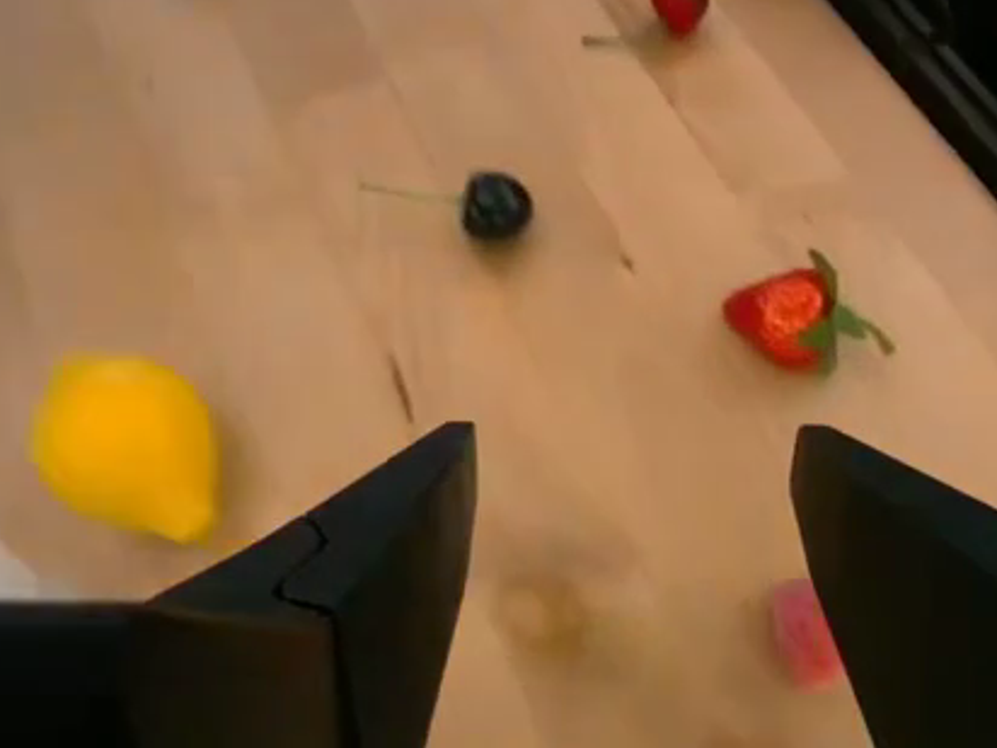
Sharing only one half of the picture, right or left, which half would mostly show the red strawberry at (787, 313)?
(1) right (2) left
(1)
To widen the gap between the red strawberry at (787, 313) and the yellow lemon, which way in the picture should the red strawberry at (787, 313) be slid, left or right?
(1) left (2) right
(2)
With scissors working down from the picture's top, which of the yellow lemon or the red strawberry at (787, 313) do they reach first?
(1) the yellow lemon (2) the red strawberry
(2)
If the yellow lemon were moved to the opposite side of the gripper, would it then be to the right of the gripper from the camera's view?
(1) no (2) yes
(2)
